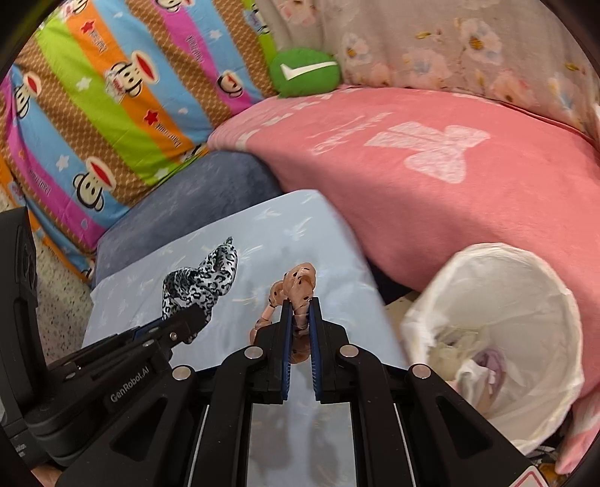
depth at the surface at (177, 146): 0.82 meters
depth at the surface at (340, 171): 0.42 meters
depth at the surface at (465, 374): 0.26 meters
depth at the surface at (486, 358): 0.29 meters
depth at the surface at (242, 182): 0.71 meters
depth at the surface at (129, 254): 0.56 meters
